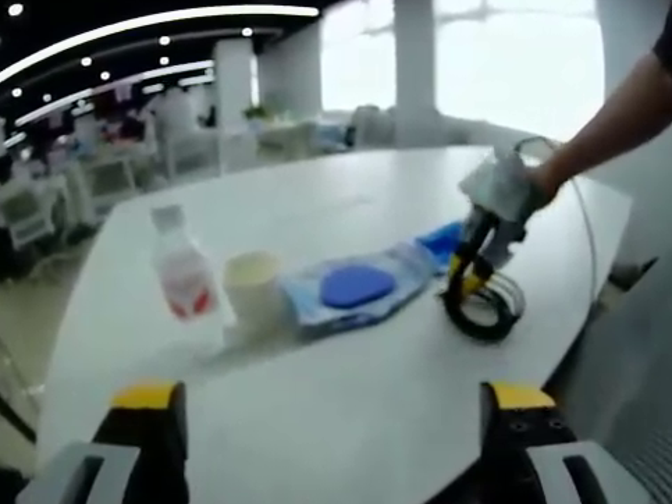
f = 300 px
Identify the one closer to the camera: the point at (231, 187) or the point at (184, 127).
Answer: The point at (231, 187) sits closer.
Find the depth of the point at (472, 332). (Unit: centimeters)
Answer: I'd say 31.9 centimetres.
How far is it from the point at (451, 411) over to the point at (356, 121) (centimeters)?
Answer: Around 280.9 centimetres, point to point.
